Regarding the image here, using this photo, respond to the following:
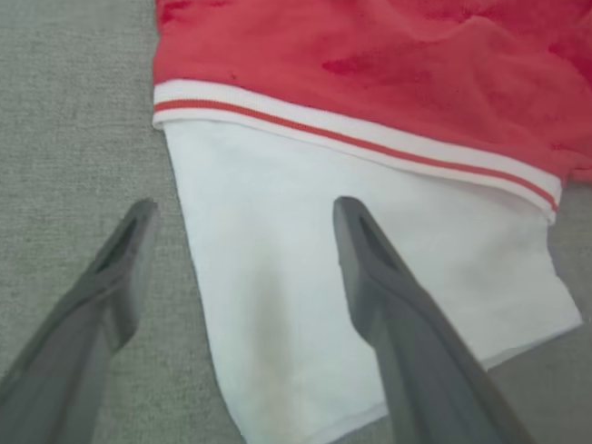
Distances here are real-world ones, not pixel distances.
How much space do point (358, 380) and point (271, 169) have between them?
7.8 cm

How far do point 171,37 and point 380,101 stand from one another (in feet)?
0.325

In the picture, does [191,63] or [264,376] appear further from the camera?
[191,63]

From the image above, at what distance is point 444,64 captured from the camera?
200 millimetres

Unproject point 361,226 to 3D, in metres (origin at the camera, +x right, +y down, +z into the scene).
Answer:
(0.014, 0.001, 0.098)

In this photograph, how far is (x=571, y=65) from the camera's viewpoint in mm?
244

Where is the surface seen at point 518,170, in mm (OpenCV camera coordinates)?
(89, -21, 188)

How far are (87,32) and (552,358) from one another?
23.2cm

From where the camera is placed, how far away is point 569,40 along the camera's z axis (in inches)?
9.78

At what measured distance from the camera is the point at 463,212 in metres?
0.179

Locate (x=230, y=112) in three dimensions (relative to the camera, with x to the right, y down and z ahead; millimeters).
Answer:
(-26, -44, 170)

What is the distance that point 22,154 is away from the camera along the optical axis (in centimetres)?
14.8

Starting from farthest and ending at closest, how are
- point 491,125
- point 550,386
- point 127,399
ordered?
point 491,125
point 550,386
point 127,399

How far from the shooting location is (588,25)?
0.795 feet

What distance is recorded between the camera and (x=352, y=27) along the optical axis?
0.214 meters

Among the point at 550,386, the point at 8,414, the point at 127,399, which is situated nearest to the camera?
the point at 8,414

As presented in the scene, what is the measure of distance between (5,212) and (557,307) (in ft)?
0.664

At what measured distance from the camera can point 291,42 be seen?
0.689 ft

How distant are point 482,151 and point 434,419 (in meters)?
0.147

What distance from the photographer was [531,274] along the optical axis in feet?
0.588

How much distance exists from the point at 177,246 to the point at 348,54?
12.2cm

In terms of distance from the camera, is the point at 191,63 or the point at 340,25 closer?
the point at 191,63

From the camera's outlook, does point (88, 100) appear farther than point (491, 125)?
No
